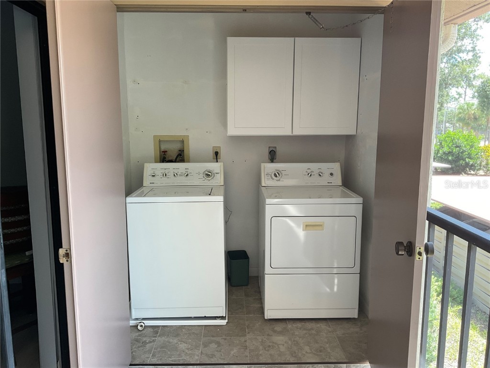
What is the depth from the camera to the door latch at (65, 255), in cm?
163.0
